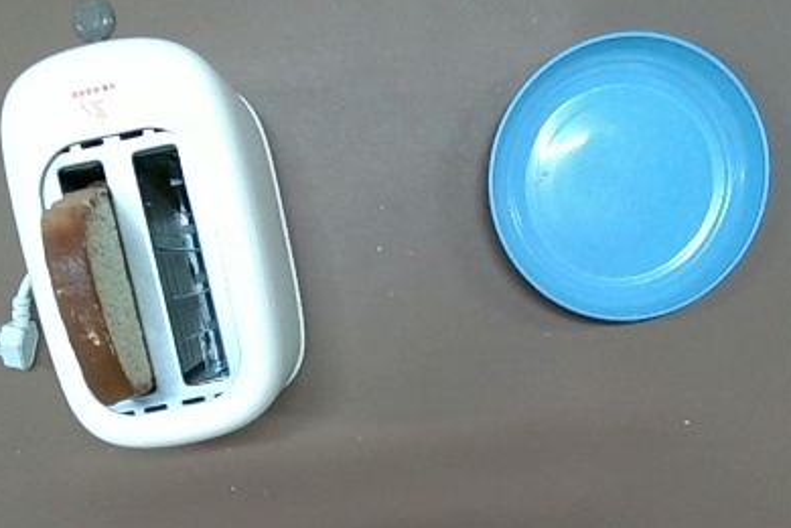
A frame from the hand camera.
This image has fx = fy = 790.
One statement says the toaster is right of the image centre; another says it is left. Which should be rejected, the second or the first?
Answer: the first
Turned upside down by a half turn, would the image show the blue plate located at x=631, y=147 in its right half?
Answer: no
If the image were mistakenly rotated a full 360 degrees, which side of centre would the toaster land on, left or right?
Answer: left
